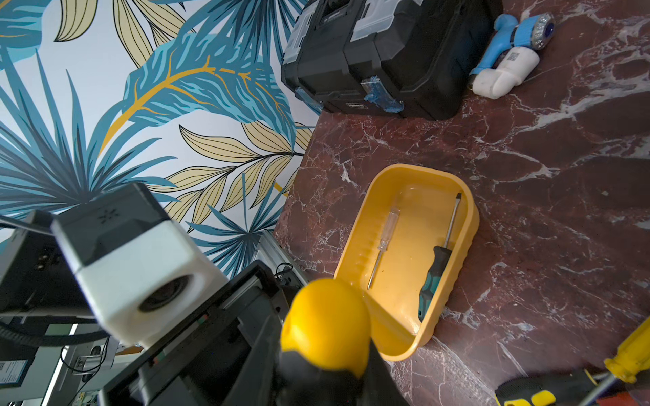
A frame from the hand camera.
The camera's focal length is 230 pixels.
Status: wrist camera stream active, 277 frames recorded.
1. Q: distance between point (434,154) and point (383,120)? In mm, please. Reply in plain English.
The 3D distance between point (434,154) and point (383,120) comes to 156 mm.
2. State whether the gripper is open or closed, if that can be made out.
It's hard to tell from this view.
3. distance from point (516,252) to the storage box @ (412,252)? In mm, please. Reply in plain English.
The distance separating point (516,252) and the storage box @ (412,252) is roughly 130 mm.
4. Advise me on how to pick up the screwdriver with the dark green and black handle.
Grip it firmly around the handle and keep the metal tip pointed away from people.
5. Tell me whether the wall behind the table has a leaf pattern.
Yes, it does.
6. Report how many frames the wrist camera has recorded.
The wrist camera has recorded 277 frames.
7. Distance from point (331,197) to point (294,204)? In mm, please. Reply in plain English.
Straight-line distance, point (294,204) to point (331,197): 171 mm.
